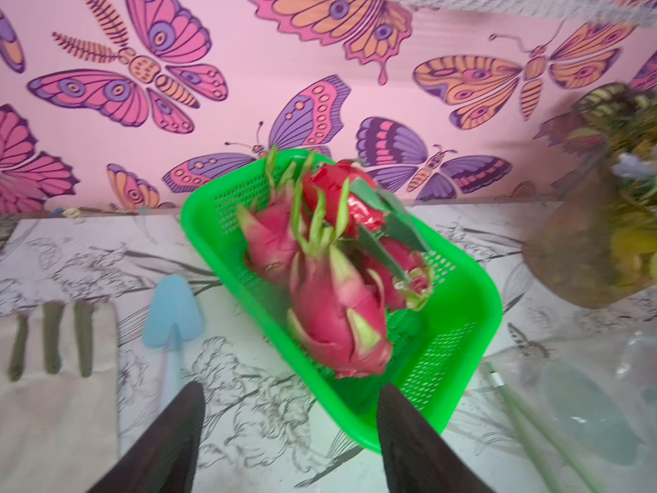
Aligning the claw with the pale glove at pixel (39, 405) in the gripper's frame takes 10.4 inches left and 7.3 inches down.
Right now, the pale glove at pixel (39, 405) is 13.6 inches from the gripper tips.
